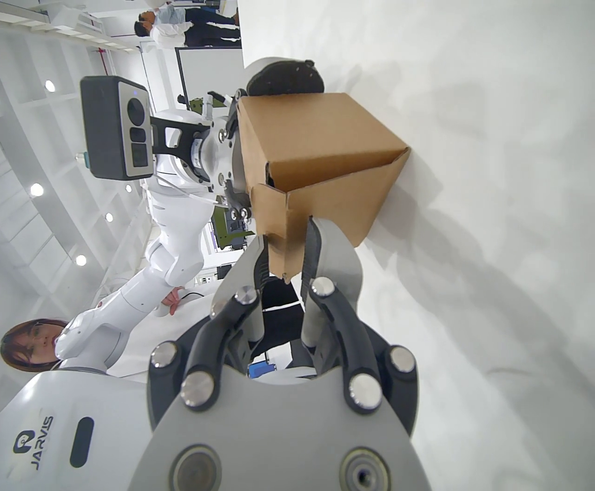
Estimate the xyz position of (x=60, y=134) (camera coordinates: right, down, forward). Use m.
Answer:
(-4.308, -1.779, 3.792)

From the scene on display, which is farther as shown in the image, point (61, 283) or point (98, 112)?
point (61, 283)

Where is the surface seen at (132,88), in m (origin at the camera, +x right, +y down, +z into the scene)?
(-0.109, -0.097, 0.144)

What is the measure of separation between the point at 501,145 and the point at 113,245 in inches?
252.37

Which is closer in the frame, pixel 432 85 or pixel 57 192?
pixel 432 85

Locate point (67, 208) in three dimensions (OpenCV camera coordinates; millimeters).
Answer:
(-4127, -388, 3822)

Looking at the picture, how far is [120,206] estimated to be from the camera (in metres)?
5.295

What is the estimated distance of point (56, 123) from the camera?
3.697 m

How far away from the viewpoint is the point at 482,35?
0.070 metres

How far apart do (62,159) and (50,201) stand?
829 millimetres

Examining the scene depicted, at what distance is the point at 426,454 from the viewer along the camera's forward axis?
145 millimetres

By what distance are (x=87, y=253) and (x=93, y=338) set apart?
17.178 ft

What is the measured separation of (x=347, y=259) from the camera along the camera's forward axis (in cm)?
9.3

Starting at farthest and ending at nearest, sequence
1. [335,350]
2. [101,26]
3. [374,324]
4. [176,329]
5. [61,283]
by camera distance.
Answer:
[101,26] > [61,283] > [176,329] > [374,324] > [335,350]

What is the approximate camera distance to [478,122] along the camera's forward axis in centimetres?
7.9

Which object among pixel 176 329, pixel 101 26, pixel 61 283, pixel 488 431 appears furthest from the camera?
pixel 101 26

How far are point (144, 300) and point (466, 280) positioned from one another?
0.596 metres

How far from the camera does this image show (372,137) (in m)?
0.121

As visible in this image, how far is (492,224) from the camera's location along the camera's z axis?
8.2cm

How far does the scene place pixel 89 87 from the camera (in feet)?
0.423

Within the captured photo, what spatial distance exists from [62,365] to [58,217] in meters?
5.016

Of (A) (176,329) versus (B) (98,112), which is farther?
(A) (176,329)

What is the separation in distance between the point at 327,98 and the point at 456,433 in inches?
8.99
